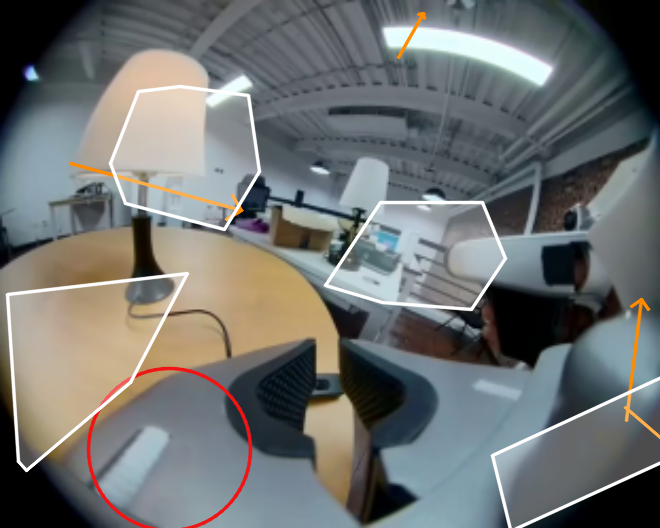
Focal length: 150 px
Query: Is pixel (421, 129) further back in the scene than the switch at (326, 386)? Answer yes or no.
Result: Yes.
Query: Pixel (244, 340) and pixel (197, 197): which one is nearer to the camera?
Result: pixel (244, 340)
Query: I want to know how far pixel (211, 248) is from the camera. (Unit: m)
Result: 0.43
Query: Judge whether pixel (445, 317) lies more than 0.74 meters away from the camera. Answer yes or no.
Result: Yes.
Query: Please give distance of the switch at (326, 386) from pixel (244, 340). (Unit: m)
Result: 0.13
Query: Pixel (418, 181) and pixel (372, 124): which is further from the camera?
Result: pixel (418, 181)
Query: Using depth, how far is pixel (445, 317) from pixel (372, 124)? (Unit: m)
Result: 3.25
